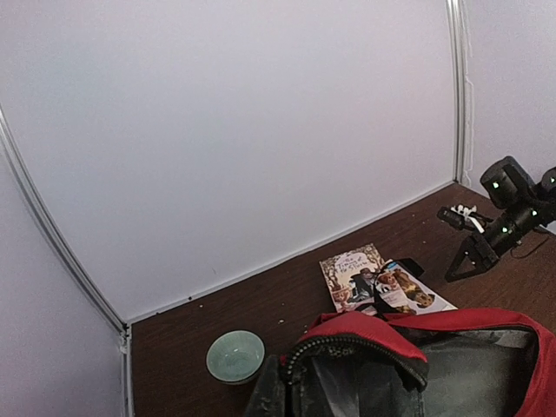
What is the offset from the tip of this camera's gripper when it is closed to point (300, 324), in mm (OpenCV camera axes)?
(30, 168, 483)

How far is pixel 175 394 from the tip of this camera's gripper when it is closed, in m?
0.525

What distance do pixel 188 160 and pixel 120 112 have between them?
177 millimetres

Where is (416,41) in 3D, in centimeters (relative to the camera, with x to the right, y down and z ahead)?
(36.8, -49.3, 66.3)

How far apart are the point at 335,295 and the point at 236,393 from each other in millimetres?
267

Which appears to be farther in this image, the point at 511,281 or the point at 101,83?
the point at 511,281

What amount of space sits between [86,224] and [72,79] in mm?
312

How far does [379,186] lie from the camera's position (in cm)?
81.8

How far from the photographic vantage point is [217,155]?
0.608 m

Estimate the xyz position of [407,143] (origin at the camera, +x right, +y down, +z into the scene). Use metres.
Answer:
(0.362, -0.217, 0.795)

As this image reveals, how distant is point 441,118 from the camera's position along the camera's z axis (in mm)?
810

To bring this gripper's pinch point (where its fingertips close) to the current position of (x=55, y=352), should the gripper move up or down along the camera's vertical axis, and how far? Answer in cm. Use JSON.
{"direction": "down", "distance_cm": 18.8}

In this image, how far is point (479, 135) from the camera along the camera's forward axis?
0.799 m

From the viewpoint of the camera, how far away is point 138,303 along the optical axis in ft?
2.229

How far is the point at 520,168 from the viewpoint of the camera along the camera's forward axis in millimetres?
362

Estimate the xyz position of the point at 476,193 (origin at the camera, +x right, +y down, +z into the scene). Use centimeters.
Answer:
(62.9, -7.9, 82.1)

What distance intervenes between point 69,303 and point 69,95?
42.9 centimetres

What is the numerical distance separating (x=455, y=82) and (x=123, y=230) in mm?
1045

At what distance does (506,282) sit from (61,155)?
99.5 cm

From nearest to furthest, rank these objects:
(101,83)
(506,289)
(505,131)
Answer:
(101,83)
(506,289)
(505,131)

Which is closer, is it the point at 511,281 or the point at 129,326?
the point at 511,281

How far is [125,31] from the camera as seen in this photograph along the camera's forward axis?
0.426 metres

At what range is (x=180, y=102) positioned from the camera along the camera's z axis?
0.532m

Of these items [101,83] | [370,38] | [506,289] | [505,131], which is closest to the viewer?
[101,83]

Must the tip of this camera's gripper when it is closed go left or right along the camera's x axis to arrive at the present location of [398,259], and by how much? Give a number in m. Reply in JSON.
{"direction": "right", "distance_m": 0.275}

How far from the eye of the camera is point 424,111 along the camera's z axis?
0.770 m
